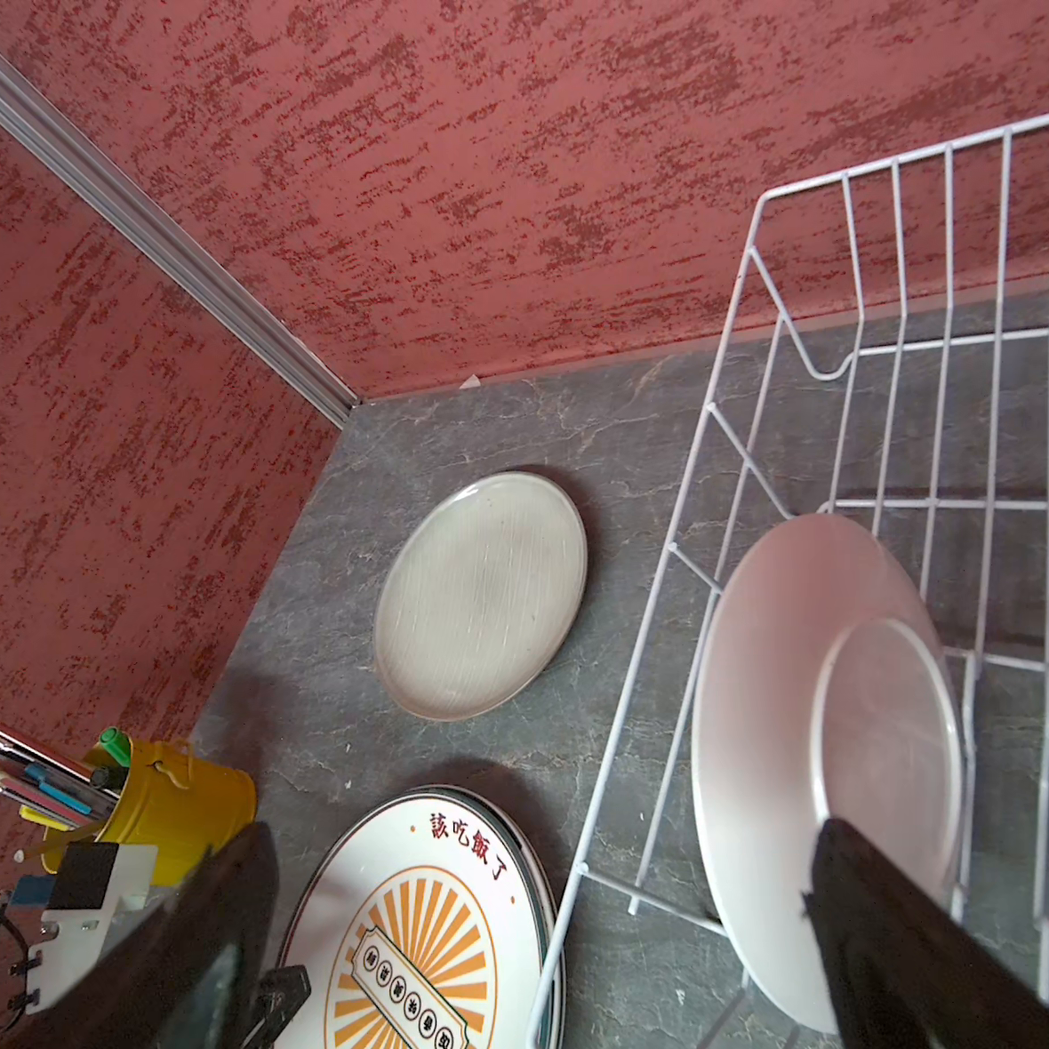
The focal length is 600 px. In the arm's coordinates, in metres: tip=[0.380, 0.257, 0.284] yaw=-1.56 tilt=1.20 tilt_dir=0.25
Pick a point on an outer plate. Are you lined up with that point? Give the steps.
Outer plate: pixel (488, 572)
Going straight down, the gripper lands at: (773, 952)
Error right in the image ≈ -0.200 m
Error up in the image ≈ 0.264 m
Image right, in the arm's axes = (cos(yaw), sin(yaw)) = (cos(-1.56), sin(-1.56)) = (0.011, -1.000)
Image up, in the arm's axes = (-sin(yaw), cos(yaw)) = (1.000, 0.011)
Move = error right × image right + error up × image up = -0.200 × (0.011, -1.000) + 0.264 × (1.000, 0.011) = (0.262, 0.203) m
New position = tip + move = (0.380, 0.257) + (0.262, 0.203) = (0.642, 0.460) m
Distance to move = √(0.262² + 0.203²) = 0.331 m
Lined up (within 0.02 m)? 0.331 ≥ 0.02, so no
